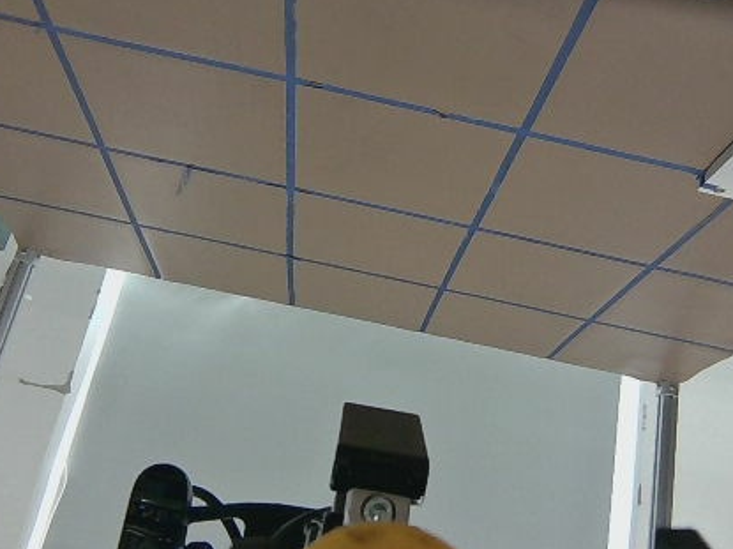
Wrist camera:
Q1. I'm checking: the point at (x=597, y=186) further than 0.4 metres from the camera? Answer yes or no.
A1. Yes.

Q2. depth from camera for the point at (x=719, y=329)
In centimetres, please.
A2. 121.3 centimetres.

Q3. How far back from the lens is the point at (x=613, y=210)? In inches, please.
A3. 37.0 inches.

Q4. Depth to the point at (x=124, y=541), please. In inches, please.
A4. 12.7 inches.

